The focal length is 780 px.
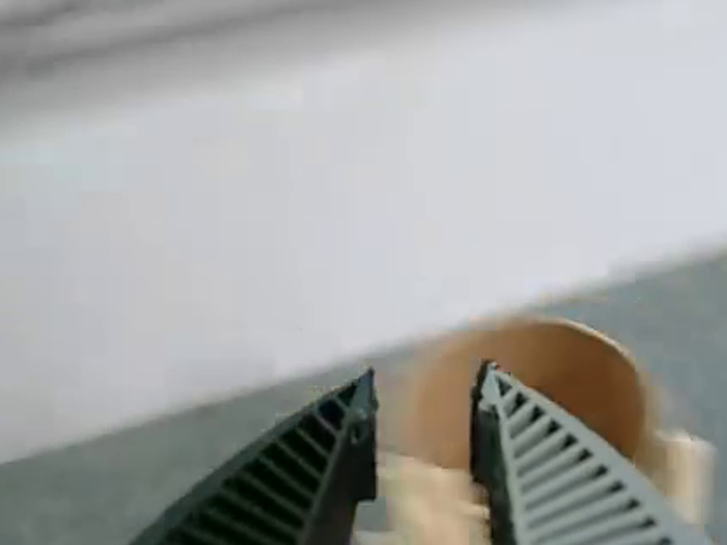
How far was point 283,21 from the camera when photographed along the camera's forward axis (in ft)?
1.373

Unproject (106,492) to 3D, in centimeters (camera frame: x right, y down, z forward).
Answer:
(-15.0, 12.9, 47.1)

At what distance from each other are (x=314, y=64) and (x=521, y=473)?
0.366 m

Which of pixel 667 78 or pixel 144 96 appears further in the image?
pixel 667 78

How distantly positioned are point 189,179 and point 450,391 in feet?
0.829

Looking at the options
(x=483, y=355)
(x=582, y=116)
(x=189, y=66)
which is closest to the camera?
(x=483, y=355)

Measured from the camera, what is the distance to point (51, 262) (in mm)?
454

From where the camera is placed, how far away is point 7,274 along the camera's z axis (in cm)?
45.2

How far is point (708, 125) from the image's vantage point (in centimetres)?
51.4

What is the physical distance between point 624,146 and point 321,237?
0.683ft

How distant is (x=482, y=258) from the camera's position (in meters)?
0.520

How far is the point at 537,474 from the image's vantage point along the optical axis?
0.324 ft

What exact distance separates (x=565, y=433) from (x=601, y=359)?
0.456 ft

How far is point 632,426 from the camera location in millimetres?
229

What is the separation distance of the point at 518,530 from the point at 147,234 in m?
0.399

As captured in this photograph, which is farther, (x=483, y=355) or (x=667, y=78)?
(x=667, y=78)

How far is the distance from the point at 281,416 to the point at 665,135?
1.023ft

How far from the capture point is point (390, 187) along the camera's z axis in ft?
1.576

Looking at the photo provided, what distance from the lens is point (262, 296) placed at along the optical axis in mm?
495

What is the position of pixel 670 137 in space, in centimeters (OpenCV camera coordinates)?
(20.5, -9.0, 51.1)

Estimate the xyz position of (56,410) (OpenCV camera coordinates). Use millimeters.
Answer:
(-190, 86, 500)

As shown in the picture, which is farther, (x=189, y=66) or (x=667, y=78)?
(x=667, y=78)

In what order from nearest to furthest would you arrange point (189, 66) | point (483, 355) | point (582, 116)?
point (483, 355) < point (189, 66) < point (582, 116)
